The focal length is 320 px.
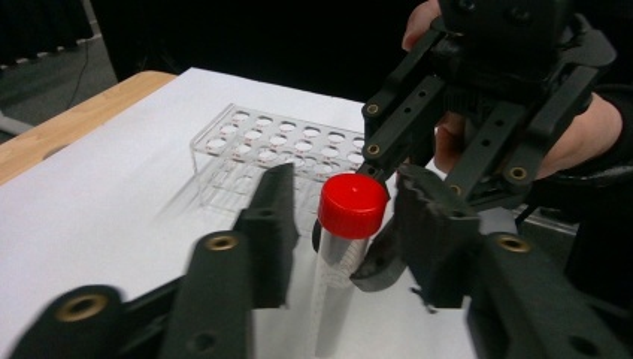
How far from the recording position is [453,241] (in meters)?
0.074

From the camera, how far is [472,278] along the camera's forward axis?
0.075 meters

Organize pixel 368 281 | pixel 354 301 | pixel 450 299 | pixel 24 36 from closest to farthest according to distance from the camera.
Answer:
pixel 450 299 → pixel 368 281 → pixel 354 301 → pixel 24 36

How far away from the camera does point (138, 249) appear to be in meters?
0.272

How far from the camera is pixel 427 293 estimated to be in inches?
3.20

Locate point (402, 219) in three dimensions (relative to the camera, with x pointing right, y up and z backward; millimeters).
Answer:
(27, -12, -100)

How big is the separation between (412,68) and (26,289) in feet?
1.003

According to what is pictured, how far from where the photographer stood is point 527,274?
6.1 cm

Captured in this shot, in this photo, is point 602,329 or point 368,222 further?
point 368,222

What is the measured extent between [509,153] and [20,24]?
8.001 ft

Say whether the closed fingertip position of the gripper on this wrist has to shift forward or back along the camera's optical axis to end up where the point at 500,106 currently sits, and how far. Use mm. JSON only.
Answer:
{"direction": "forward", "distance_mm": 19}

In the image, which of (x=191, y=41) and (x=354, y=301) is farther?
(x=191, y=41)

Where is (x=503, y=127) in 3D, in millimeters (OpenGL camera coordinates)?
(74, 20, -125)

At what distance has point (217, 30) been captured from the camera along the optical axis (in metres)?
1.077

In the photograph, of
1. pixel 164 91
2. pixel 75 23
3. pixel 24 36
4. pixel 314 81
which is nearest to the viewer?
pixel 164 91

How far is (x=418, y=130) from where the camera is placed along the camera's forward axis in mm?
151

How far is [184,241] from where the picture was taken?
0.282 metres

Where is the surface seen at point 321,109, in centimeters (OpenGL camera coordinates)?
(0.9, 10.2, -47.5)

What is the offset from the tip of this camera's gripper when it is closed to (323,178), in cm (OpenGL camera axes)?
(-0.4, 0.7, -14.5)

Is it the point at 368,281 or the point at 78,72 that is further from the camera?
the point at 78,72

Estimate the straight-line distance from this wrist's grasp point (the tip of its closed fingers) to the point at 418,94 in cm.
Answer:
7.0

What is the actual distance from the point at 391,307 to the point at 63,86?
2.057m

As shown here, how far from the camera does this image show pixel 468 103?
14.4 cm

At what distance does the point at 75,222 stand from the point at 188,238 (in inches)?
4.13

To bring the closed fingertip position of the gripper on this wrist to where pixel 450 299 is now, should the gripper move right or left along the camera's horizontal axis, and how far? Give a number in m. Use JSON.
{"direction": "right", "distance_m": 0.023}

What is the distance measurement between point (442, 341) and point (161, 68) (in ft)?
4.825
